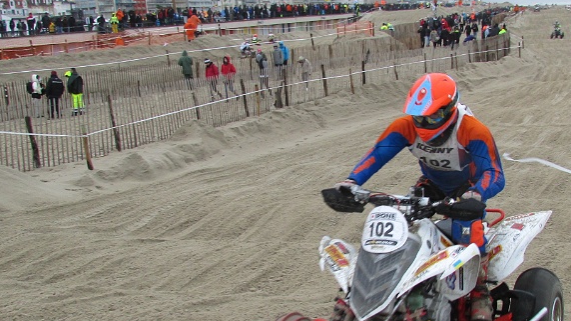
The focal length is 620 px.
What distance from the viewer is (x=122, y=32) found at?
3280 cm

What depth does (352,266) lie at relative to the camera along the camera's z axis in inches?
158

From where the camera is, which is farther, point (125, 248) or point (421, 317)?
point (125, 248)

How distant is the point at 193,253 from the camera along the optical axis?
745 centimetres

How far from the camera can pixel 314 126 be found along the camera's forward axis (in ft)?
55.2

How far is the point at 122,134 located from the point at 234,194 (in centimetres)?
442

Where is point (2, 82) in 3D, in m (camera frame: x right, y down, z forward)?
(-9.75, -2.69, 22.34)

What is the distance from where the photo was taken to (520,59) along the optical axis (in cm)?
2979

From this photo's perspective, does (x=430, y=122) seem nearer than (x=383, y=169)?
Yes

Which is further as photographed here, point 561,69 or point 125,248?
point 561,69

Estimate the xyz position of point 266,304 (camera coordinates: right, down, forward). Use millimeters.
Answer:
(-177, 1351, 5849)

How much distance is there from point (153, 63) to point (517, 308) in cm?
2392

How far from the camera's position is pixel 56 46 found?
28.9 m

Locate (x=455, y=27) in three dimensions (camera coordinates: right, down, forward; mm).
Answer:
(10377, -8085, 37281)

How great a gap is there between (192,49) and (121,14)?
624cm

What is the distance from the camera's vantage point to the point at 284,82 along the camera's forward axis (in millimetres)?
17847

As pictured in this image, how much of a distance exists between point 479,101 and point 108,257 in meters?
14.7

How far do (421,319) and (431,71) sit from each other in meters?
21.3

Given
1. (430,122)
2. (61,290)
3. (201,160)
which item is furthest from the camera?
(201,160)

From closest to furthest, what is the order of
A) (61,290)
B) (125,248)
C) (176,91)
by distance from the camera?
(61,290), (125,248), (176,91)

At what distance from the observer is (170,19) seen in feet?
125

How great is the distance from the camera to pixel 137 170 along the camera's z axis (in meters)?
12.1

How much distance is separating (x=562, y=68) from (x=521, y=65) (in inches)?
98.9
